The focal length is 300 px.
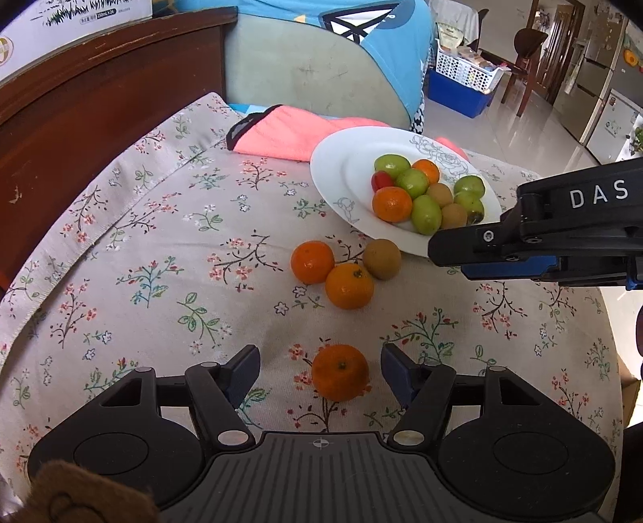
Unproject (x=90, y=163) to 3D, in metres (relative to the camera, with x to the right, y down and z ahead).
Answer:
(-0.233, -0.115, 0.218)

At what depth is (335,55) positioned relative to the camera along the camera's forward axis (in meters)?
0.347

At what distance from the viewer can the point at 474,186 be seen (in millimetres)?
264

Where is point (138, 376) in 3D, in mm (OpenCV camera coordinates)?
(-60, 32, 81)

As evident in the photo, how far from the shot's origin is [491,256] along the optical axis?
11.7cm

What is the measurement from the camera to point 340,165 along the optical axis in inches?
11.10

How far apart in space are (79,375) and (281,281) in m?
0.163

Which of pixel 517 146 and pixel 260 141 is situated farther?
pixel 517 146

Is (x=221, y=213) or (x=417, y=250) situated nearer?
(x=417, y=250)

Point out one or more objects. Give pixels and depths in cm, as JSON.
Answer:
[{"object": "dark wooden cabinet", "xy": [101, 93], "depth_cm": 19.2}, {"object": "white plate", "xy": [334, 177], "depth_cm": 26.4}, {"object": "brown fruit", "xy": [382, 258], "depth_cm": 20.4}, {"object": "pink cloth", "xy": [281, 133], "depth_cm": 30.1}]

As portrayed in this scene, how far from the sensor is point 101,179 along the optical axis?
0.736 ft

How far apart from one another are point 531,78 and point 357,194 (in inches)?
94.80

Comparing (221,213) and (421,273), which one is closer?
(421,273)

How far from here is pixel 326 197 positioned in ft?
0.792

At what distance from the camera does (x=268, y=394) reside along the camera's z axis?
0.160 metres

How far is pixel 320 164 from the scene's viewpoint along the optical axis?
0.271 meters

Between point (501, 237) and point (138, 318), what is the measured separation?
218mm

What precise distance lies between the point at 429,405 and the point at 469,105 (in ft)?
6.058
